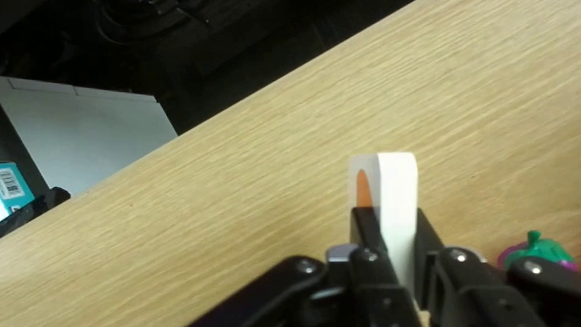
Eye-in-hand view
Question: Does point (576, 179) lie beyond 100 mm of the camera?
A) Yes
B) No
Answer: A) Yes

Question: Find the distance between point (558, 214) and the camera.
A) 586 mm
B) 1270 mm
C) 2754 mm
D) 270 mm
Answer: D) 270 mm

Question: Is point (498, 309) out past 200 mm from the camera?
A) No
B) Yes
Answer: A) No

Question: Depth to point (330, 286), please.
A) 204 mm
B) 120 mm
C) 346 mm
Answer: B) 120 mm

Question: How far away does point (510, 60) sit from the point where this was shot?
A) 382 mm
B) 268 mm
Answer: B) 268 mm

